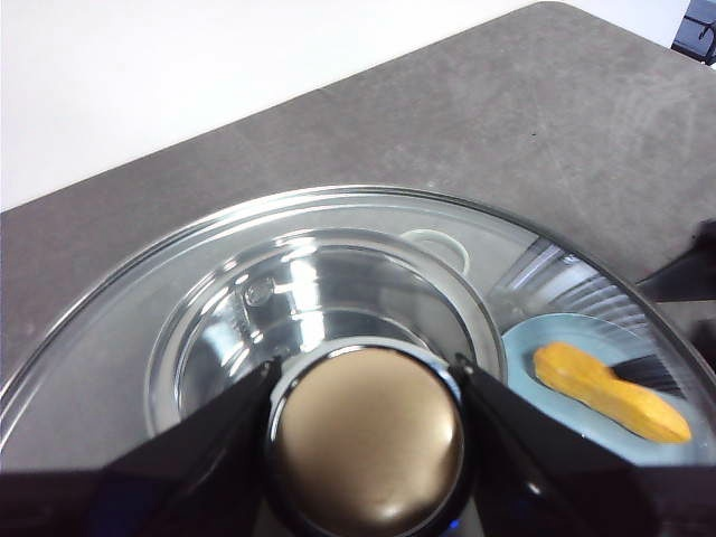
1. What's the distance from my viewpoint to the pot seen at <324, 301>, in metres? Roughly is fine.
0.19 m
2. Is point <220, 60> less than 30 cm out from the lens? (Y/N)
N
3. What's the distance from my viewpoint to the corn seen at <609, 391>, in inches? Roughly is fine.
17 in
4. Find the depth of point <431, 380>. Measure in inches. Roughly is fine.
4 in
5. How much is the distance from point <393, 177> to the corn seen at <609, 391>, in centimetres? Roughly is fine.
36 cm
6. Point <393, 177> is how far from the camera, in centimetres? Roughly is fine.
66 cm
